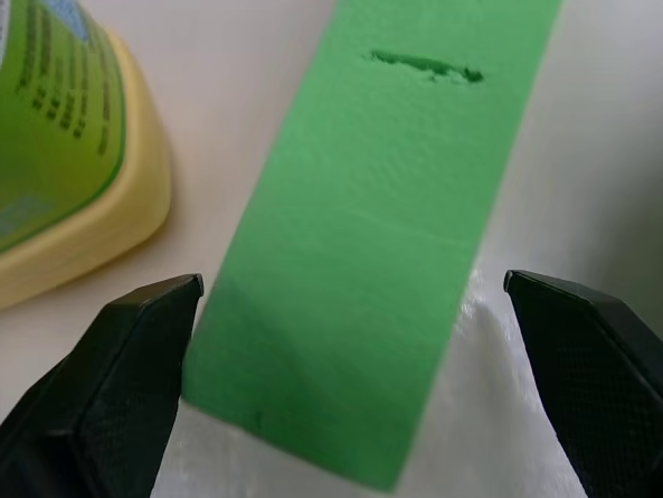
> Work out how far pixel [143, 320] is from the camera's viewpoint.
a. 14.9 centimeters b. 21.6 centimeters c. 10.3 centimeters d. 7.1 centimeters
d
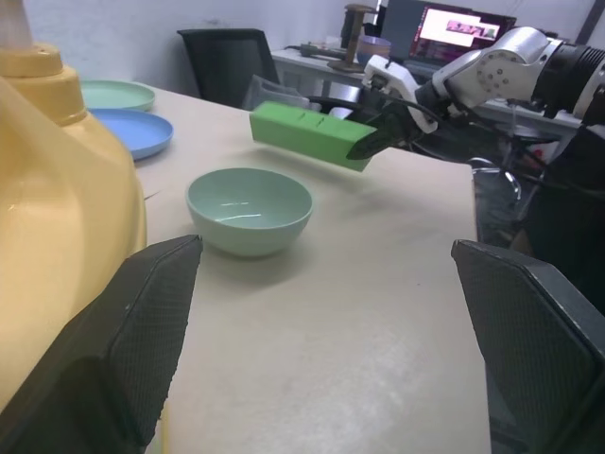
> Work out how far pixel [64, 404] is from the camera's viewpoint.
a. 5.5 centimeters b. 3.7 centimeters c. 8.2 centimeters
a
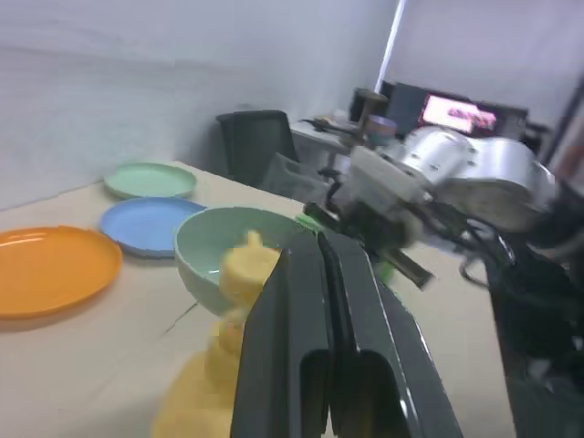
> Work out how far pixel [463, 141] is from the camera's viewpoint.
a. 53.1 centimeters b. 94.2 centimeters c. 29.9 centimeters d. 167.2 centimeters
c
